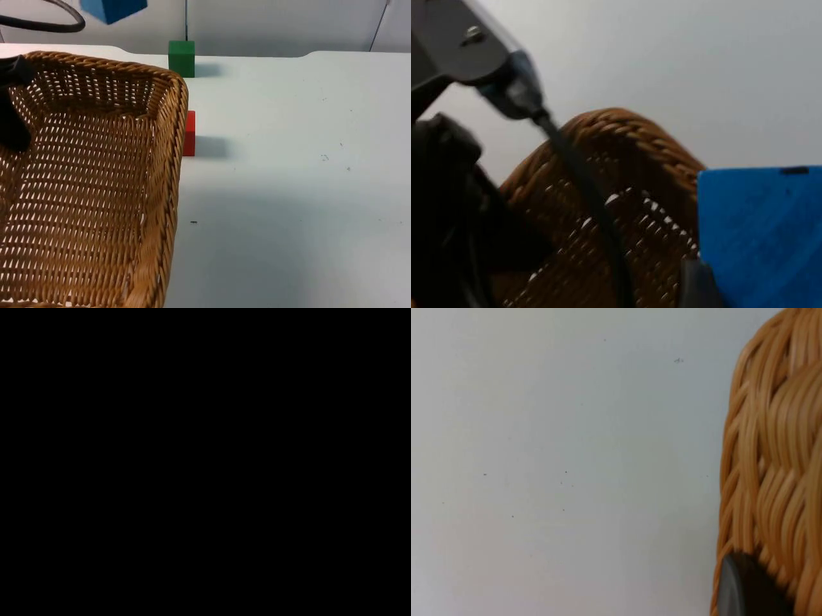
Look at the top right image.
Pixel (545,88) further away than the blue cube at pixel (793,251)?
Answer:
Yes
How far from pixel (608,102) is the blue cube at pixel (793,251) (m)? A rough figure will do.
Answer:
0.34
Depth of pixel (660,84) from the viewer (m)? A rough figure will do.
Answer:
0.44
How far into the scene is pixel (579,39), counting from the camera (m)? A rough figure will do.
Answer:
0.47
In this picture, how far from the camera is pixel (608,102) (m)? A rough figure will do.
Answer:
0.44
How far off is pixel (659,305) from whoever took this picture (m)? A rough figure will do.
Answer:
0.32
